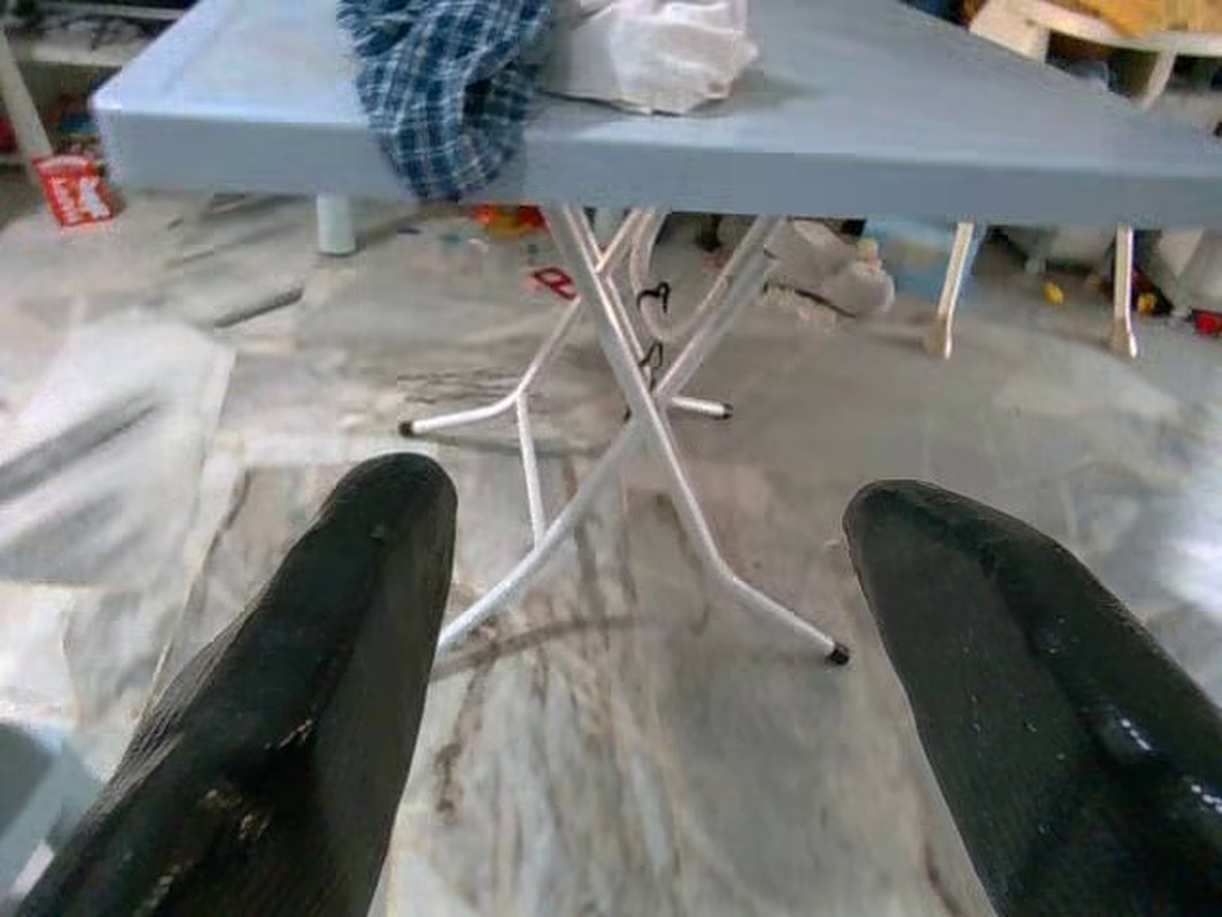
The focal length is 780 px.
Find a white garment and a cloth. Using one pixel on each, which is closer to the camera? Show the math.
White garment: pixel (642, 56), depth: about 48.0 cm
Cloth: pixel (447, 67), depth: about 40.9 cm
Comparison: 40.9 < 48.0
Answer: cloth
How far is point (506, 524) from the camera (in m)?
1.231
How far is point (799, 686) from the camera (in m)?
1.063
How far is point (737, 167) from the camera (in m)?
0.469
